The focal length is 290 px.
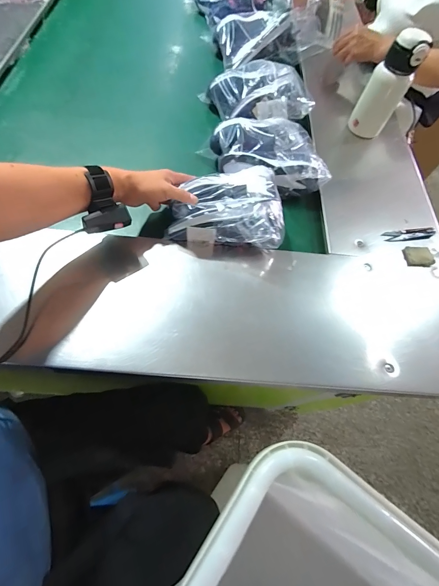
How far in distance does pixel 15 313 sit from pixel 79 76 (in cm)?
72.3

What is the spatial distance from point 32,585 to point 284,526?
2.641 ft

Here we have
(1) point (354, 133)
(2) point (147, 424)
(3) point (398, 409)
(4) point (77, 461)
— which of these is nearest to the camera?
(4) point (77, 461)

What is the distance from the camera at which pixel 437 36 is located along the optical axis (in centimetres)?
72.6

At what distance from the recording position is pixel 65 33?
0.866 meters

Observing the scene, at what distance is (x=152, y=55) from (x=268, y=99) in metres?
0.458

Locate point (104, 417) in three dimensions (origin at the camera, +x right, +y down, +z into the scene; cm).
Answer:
(-21.6, 23.4, 53.9)

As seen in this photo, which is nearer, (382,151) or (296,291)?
(296,291)

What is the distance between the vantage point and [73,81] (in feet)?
2.534

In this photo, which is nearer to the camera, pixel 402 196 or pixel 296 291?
pixel 296 291

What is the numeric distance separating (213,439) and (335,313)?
0.678m

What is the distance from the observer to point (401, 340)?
48.9cm

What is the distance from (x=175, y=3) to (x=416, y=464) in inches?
73.12

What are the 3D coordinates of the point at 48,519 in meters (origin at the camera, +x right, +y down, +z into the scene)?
(-0.231, 0.305, 0.384)

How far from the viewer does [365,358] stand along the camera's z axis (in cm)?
47.6

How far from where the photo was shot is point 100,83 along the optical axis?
0.785m

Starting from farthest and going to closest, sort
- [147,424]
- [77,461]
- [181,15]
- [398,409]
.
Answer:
[398,409] > [181,15] > [147,424] > [77,461]

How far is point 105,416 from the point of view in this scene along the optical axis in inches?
21.30

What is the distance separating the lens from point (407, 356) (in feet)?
1.558

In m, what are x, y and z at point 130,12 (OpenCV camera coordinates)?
(-0.304, -0.957, 0.961)

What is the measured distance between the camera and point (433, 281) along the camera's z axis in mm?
547

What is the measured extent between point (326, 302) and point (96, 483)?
1.636 feet
